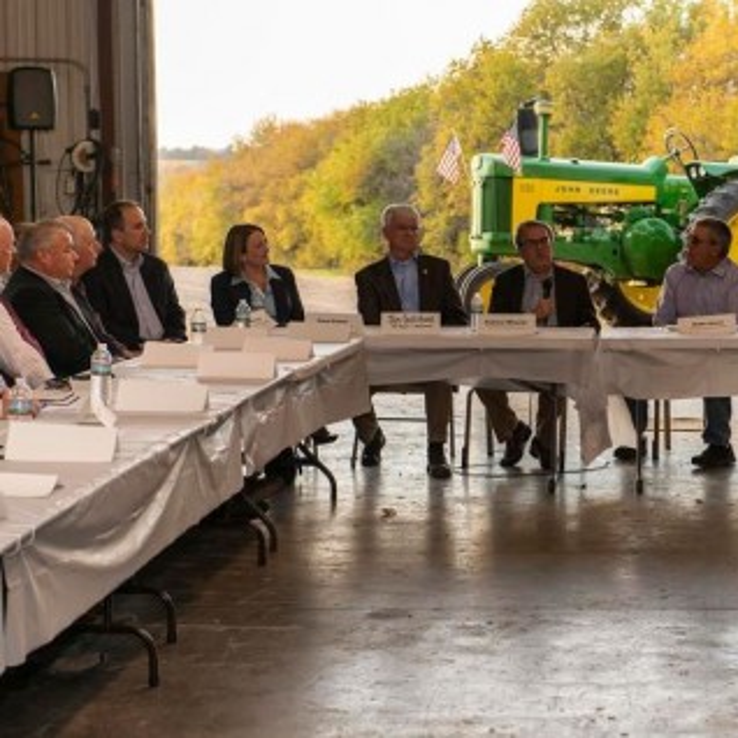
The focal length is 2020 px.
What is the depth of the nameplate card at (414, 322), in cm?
825.8
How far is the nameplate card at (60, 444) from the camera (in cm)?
421.1
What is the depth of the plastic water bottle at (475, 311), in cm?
812.5
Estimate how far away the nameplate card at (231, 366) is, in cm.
618.0
